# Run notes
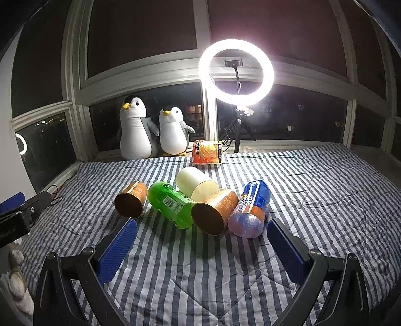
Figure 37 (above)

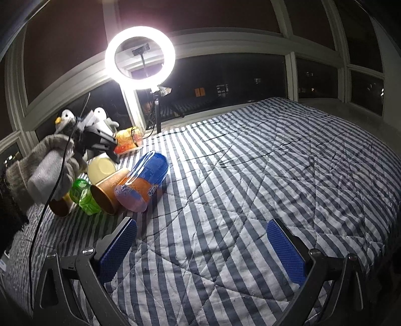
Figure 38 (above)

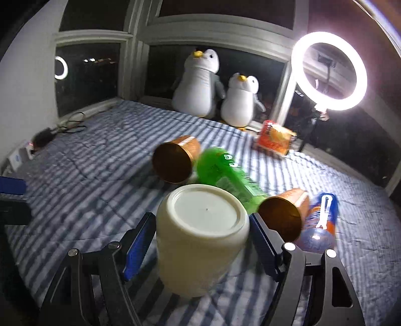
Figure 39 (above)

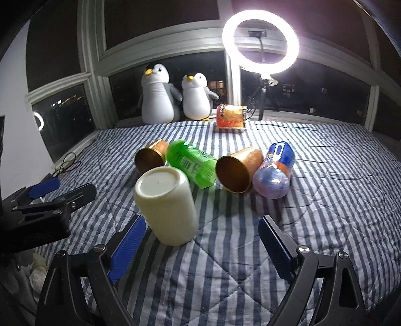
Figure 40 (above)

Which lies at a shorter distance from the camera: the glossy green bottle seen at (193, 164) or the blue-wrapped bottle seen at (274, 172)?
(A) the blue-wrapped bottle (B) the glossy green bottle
A
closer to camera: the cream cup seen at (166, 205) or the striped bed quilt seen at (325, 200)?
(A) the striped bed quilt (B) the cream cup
B
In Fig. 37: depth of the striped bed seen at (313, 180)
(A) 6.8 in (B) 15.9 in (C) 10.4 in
B
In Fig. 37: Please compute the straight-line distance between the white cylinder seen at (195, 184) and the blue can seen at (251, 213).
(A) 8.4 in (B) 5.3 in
B
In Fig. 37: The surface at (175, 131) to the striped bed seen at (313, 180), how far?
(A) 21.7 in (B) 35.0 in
A
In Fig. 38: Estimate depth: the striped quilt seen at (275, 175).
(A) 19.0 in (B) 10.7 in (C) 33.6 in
B
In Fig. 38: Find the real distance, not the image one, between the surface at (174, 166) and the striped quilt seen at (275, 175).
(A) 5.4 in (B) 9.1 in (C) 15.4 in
B
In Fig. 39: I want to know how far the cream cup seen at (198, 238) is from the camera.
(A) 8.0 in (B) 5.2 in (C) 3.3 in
C
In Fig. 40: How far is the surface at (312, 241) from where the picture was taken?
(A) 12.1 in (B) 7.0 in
B
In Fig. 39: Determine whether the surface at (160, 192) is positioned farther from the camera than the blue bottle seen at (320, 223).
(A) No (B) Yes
B
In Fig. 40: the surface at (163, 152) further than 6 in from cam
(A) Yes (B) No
A
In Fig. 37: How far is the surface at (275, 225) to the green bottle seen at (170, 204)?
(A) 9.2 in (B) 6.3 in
A
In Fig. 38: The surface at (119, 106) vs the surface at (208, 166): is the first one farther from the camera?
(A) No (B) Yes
B
